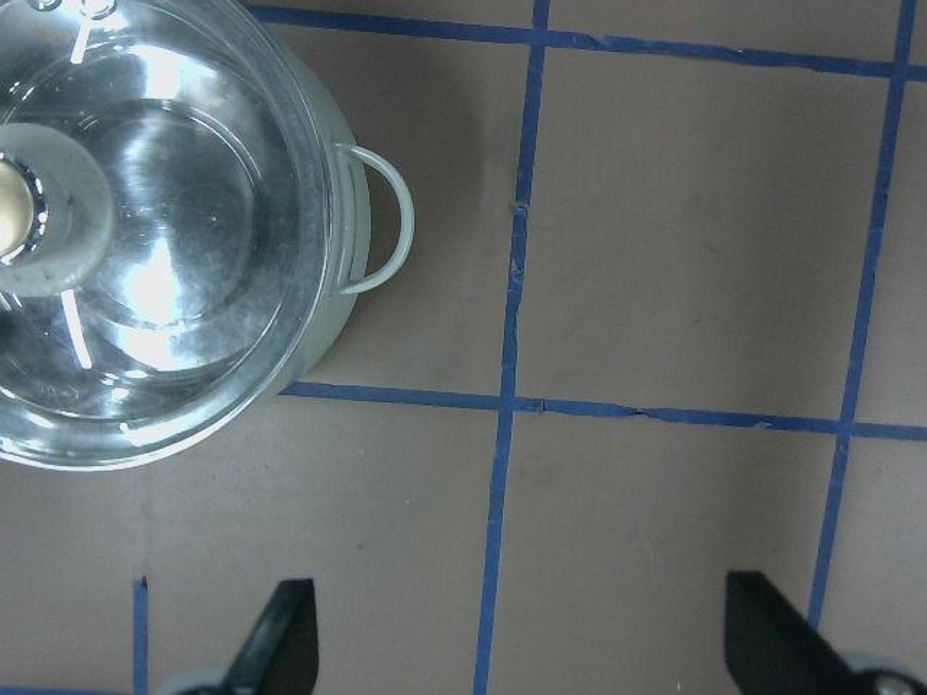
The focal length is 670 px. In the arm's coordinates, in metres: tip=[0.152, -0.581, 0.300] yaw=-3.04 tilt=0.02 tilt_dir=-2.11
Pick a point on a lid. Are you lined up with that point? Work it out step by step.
Lid: at (165, 194)
Spot straight below the gripper: (481, 399)
Offset right in the picture ≈ -0.181 m
Offset up in the picture ≈ 0.132 m
Picture right, in the arm's axes = (cos(yaw), sin(yaw)) = (cos(-3.04), sin(-3.04)) = (-0.995, -0.101)
Picture up, in the arm's axes = (-sin(yaw), cos(yaw)) = (0.101, -0.995)
Move = offset right × picture right + offset up × picture up = -0.181 × (-0.995, -0.101) + 0.132 × (0.101, -0.995) = (0.193, -0.113) m
New position = tip + move = (0.152, -0.581) + (0.193, -0.113) = (0.345, -0.694) m
Length of the move = √(0.193² + (-0.113)²) = 0.224 m
Lined up (within 0.02 m)? 0.224 ≥ 0.02, so no
